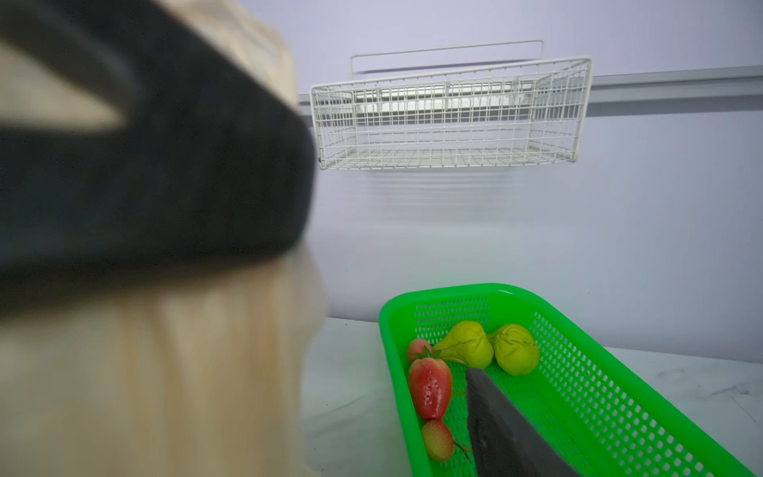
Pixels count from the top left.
Prompt: Does dragging the yellow fruit seen at (518, 355) rightward take it away from the middle of the image?
Response: yes

Prompt: Answer false or true: in the wrist camera view, the gripper is to the right of the yellow fruit seen at (518, 355).
Response: false

